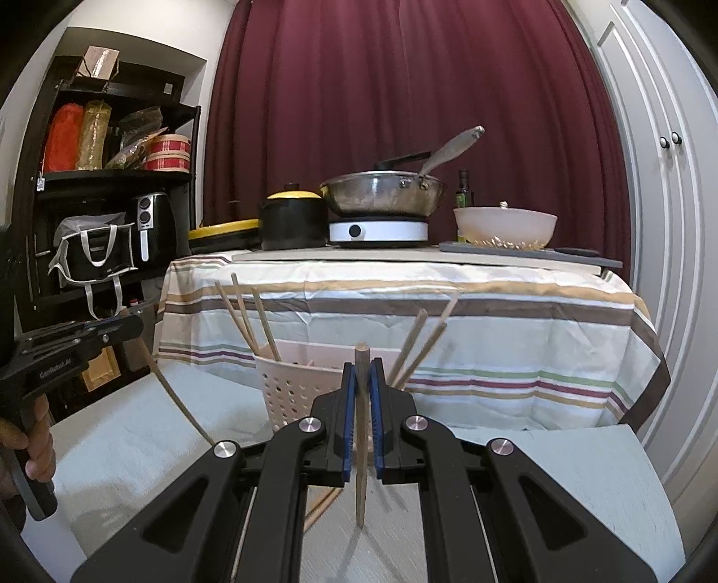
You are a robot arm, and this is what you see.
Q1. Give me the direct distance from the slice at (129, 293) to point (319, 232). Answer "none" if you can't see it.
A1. none

Q2. If you measured straight from the loose chopstick at (321, 506) to point (565, 144) with a ruler, what would you get? Answer "none" if you can't see it.
A2. 1.176 m.

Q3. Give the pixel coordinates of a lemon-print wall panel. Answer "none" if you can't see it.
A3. none

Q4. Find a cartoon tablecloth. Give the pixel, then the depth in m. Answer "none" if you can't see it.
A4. none

